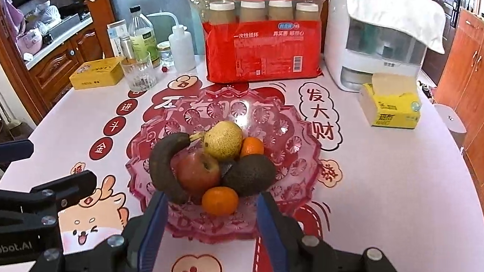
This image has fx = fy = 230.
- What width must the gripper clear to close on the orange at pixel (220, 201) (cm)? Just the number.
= 4.6
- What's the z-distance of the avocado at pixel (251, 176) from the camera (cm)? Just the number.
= 29.4
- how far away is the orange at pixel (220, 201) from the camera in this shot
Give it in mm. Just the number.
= 271
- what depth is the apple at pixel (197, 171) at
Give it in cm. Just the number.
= 30.1
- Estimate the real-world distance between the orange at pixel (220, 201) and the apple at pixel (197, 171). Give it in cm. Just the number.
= 5.4
